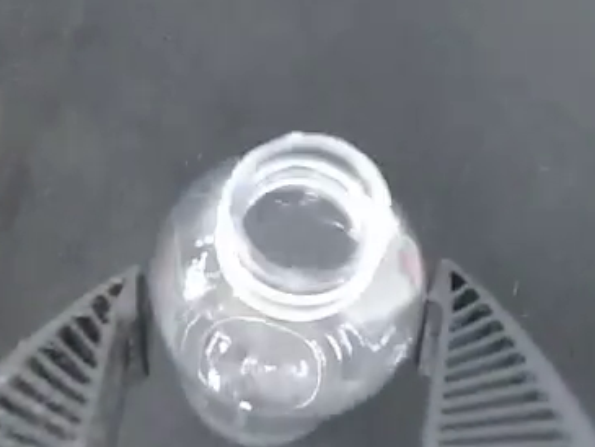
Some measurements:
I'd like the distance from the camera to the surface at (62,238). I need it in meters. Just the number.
0.187

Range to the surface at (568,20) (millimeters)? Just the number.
224

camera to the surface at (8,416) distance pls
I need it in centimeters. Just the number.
9.6

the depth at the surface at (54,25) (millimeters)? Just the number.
198

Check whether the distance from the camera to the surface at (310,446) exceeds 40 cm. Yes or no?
no

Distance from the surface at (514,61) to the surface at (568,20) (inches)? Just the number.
0.9

